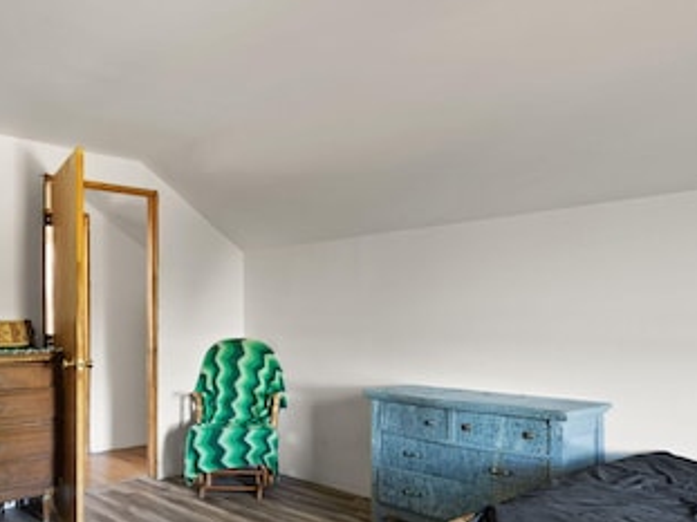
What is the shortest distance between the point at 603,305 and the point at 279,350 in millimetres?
2215

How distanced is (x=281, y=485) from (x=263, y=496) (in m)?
0.34

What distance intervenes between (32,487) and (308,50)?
2541mm

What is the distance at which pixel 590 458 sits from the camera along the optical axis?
9.75ft

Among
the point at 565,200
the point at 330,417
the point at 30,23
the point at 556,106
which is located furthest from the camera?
the point at 330,417

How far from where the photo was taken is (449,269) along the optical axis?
12.1 ft

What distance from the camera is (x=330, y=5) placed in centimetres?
219

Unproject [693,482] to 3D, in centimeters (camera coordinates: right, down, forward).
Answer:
(122, 83, 240)

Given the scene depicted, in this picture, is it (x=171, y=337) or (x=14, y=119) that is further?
(x=171, y=337)

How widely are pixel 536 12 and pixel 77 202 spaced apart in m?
2.09

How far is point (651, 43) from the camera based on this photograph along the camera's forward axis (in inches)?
90.5

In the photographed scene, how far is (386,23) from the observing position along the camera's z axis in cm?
231

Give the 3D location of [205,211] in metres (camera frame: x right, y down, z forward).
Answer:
(-1.10, -0.36, 4.42)

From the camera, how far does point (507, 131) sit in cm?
288

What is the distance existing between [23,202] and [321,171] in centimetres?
182

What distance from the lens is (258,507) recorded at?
3.51 m

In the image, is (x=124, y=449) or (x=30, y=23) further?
(x=124, y=449)

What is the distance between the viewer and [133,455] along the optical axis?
4617 mm

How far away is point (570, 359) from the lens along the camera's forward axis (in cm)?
323

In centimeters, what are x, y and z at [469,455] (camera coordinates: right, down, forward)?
(56, 97, 302)

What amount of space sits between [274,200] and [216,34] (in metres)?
1.70

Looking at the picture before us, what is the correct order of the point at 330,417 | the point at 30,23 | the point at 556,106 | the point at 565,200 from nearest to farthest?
the point at 30,23 < the point at 556,106 < the point at 565,200 < the point at 330,417

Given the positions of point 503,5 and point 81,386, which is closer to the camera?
point 503,5
